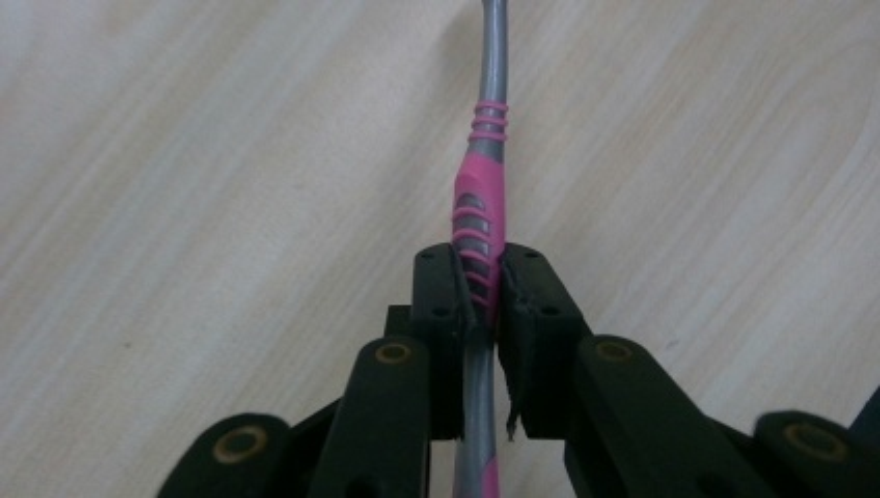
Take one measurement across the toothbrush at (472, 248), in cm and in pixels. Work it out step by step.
True size ≈ 1.0 cm
Edge pixels: (454, 248), (502, 249)
Size in the image = √((502 - 454)² + (249 - 248)²) = 48 px
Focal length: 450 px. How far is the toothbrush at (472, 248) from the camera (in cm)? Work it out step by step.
Distance = focal length · true size / size in the image = 450 · 1.0 / 48 = 9.4 cm
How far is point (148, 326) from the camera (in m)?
0.128
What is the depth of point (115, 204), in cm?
12.9
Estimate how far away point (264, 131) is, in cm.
13.1
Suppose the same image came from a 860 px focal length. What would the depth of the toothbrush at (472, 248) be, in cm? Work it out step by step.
Distance = focal length · true size / size in the image = 860 · 1.0 / 48 = 17.9 cm
